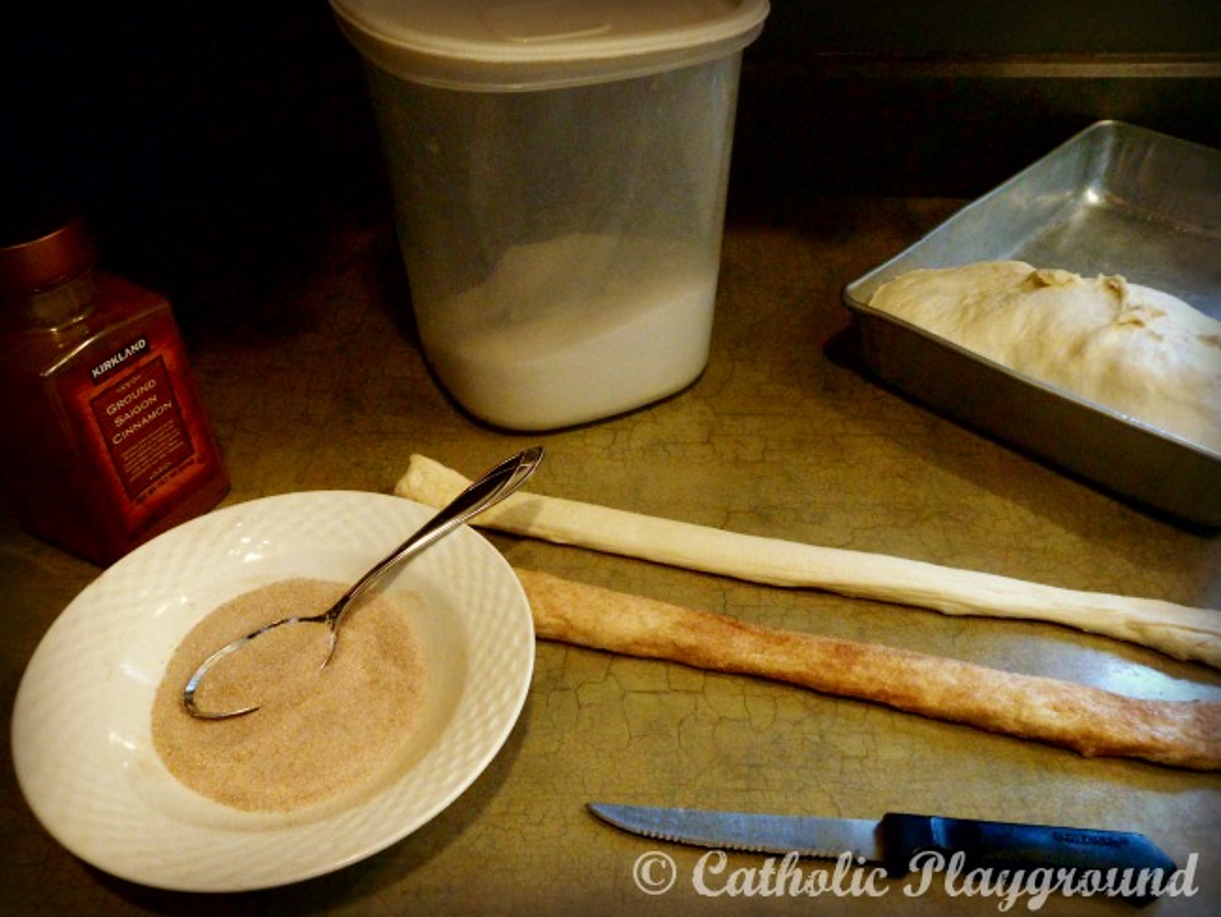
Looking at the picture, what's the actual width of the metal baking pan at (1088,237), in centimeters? The metal baking pan at (1088,237) has a width of 20.2 centimeters.
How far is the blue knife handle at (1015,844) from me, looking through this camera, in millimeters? In this image, the depth of the blue knife handle at (1015,844) is roughly 468 millimeters.
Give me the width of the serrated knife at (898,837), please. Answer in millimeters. The breadth of the serrated knife at (898,837) is about 22 millimeters.
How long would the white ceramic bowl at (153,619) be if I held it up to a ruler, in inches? The estimated length of the white ceramic bowl at (153,619) is 7.8 inches.
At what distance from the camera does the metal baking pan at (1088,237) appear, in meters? The camera sees the metal baking pan at (1088,237) at a depth of 0.787 meters.
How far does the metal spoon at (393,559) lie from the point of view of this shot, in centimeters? The depth of the metal spoon at (393,559) is 53.1 centimeters.
